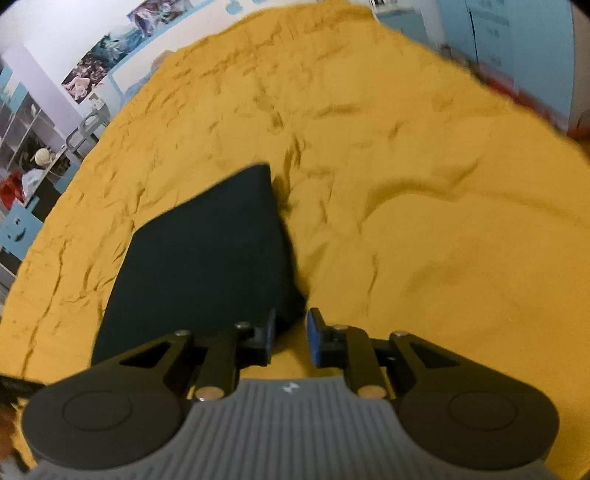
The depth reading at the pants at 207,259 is twenty-three centimetres.
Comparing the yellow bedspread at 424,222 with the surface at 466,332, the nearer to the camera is the surface at 466,332.
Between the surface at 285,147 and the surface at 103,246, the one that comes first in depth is the surface at 285,147.
